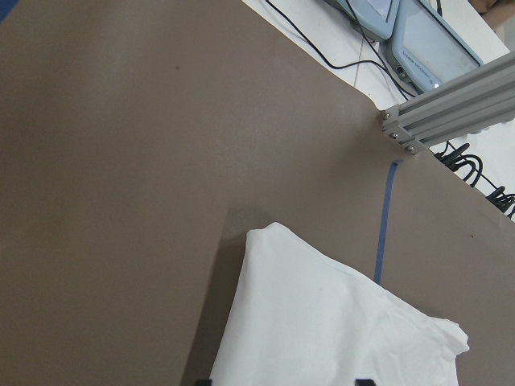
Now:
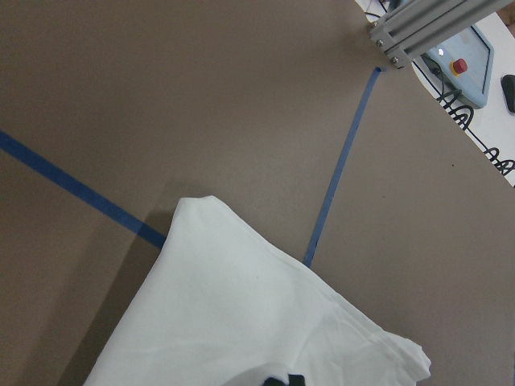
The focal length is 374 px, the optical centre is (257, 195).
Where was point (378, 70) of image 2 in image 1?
[395, 165]
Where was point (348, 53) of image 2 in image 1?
[364, 157]
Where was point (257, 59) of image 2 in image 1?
[281, 210]
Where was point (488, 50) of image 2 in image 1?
[478, 65]
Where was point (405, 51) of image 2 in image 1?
[421, 141]
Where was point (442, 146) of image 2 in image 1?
[462, 220]
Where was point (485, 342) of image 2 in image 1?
out of view
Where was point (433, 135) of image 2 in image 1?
[452, 212]
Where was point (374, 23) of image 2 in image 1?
[385, 113]
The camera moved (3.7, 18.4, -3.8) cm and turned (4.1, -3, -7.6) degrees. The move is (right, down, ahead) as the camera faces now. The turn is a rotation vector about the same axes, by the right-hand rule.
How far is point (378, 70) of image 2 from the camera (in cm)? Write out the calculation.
Same point in image 1: (395, 165)
Lens distortion: small
Corrected for the turn = (395, 165) rotated by (-4.1, 3, 7.6) degrees = (418, 212)
Shift in y = 212 - 70 = 142 px
Pixels from centre = 212 - 195 = 17 px
Depth = (focal length · move down - pixels from centre · move ahead) / shift = (374 · 18.4 - 17 · (-3.8)) / 142 = (6881.6 - (-64.6)) / 142 = 6946.2 / 142 = 48.9 cm
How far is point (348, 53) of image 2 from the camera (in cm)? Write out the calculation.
Same point in image 1: (364, 157)
Lens distortion: small
Corrected for the turn = (364, 157) rotated by (-4.1, 3, 7.6) degrees = (387, 199)
Shift in y = 199 - 53 = 146 px
Pixels from centre = 199 - 195 = 4 px
Depth = (focal length · move down - pixels from centre · move ahead) / shift = (374 · 18.4 - 4 · (-3.8)) / 146 = (6881.6 - (-15.2)) / 146 = 6896.8 / 146 = 47.2 cm
